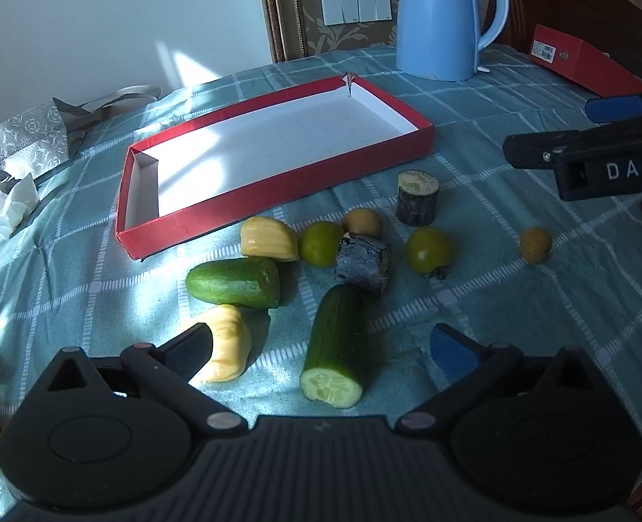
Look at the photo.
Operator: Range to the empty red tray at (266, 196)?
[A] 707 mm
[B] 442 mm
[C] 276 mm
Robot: [C] 276 mm
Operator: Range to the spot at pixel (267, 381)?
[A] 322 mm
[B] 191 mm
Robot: [B] 191 mm
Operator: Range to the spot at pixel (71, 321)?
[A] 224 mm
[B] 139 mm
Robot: [A] 224 mm
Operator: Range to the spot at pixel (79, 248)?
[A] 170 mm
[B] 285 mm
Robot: [B] 285 mm
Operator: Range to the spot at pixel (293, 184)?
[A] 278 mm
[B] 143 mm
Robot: [A] 278 mm
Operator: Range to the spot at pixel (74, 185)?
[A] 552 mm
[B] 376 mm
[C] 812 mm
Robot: [B] 376 mm
